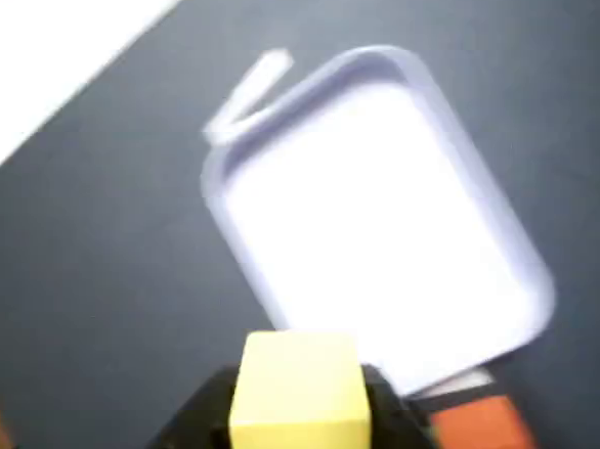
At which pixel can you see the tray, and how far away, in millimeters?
(381, 209), 213 mm
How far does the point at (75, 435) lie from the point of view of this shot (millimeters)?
266
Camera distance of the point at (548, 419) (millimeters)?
190
